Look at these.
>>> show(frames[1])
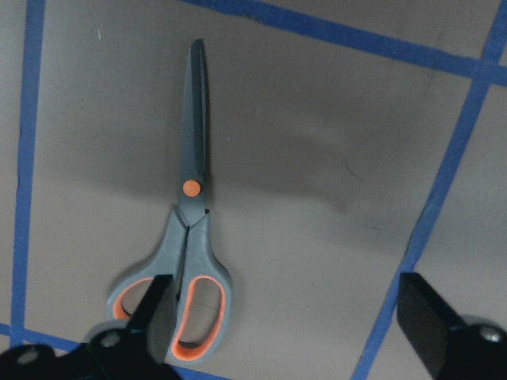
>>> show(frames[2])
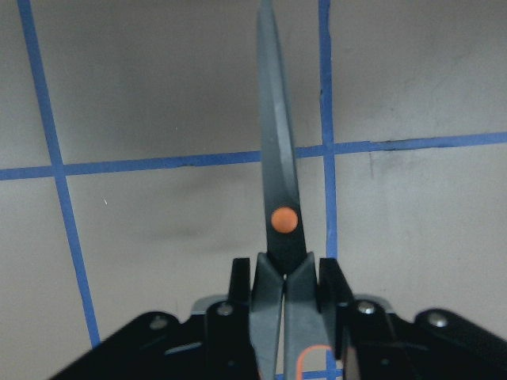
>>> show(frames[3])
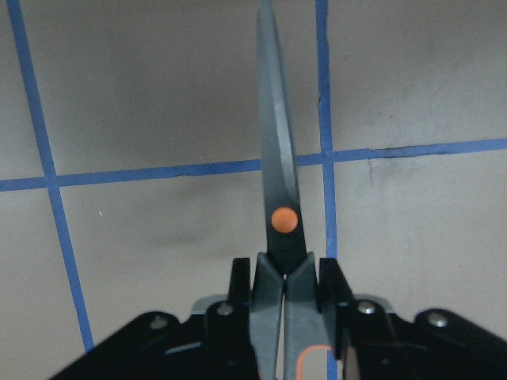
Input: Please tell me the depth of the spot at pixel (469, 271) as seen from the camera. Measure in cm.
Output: 33.7
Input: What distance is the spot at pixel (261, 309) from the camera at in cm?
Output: 14.1
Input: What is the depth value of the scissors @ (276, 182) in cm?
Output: 14.3
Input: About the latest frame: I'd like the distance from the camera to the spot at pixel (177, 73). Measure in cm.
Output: 28.9
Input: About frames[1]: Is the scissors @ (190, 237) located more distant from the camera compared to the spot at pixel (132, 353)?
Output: yes
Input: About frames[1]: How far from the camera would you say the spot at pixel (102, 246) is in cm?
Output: 21.6
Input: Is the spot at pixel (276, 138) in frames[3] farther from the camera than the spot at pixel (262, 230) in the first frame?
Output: no
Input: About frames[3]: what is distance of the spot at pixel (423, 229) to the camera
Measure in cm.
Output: 32.6
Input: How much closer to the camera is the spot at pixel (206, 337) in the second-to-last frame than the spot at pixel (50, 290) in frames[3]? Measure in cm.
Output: 23.3
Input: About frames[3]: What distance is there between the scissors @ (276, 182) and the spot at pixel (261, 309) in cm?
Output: 4.9
